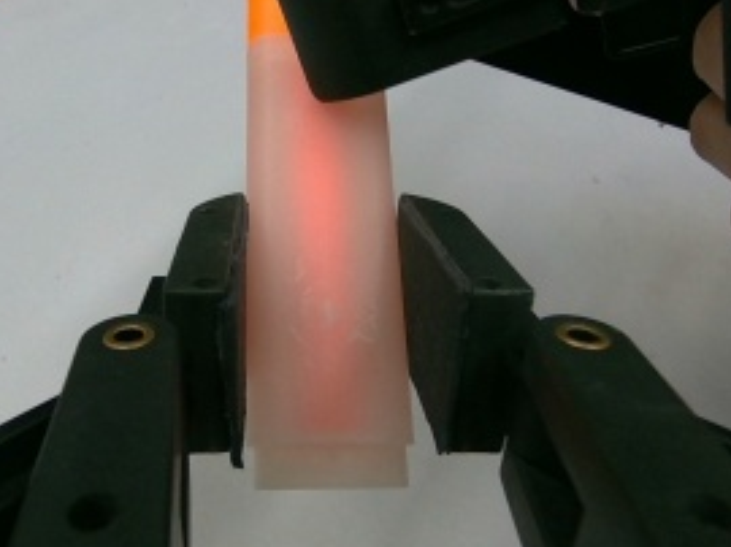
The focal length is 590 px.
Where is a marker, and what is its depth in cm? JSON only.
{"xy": [326, 369], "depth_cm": 9.3}
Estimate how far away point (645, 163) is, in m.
0.26
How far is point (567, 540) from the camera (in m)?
0.07
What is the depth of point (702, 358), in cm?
19.8
